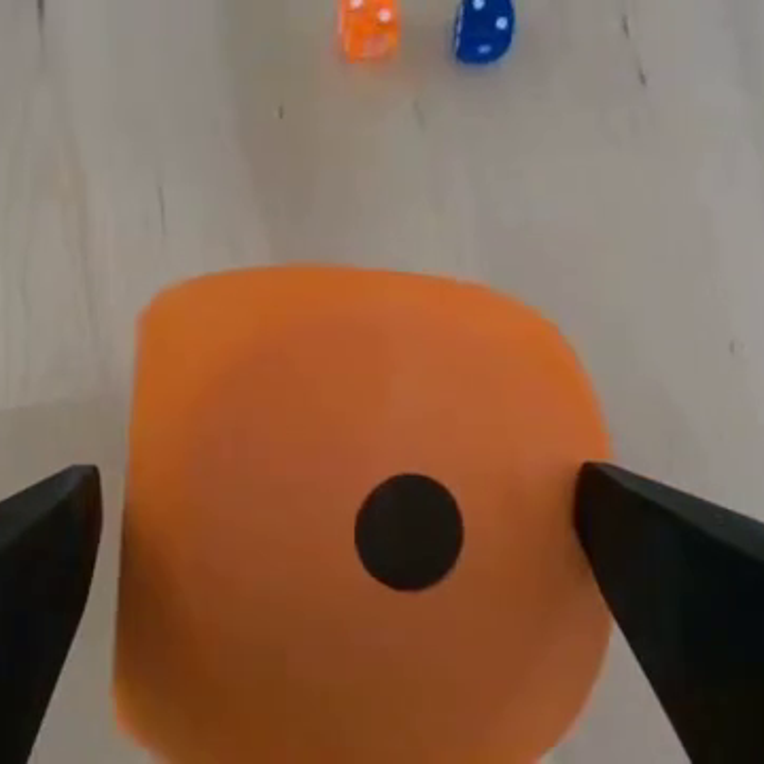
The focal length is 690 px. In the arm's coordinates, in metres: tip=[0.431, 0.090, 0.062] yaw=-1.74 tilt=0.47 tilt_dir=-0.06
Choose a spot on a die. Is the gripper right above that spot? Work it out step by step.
Die: pixel (482, 51)
Spot straight below the gripper: (351, 496)
Offset right in the image ≈ 0.038 m
Offset up in the image ≈ 0.113 m
Image right, in the arm's axes = (cos(yaw), sin(yaw)) = (cos(-1.74), sin(-1.74)) = (-0.168, -0.986)
Image up, in the arm's axes = (-sin(yaw), cos(yaw)) = (0.986, -0.168)
Move = offset right * image right + offset up * image up = 0.038 * (-0.168, -0.986) + 0.113 * (0.986, -0.168) = (0.105, -0.056) m
Goal = tip + move = (0.431, 0.090) + (0.105, -0.056) = (0.536, 0.034) m
Length of the move = sqrt(0.105^2 + (-0.056)^2) = 0.119 m
Lined up (within 0.02 m)? 0.119 >= 0.02, so no
